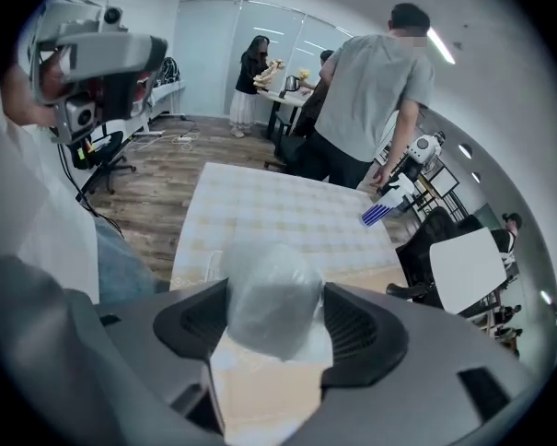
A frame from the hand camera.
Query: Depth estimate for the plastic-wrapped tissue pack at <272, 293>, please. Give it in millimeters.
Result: 78mm
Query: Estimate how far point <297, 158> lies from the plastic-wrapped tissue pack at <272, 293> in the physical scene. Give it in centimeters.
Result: 133.3cm
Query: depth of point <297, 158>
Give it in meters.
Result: 1.225m
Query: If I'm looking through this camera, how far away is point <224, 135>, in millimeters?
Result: 2016mm
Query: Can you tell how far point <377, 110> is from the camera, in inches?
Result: 17.0in
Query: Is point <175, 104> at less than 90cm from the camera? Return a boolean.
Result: false
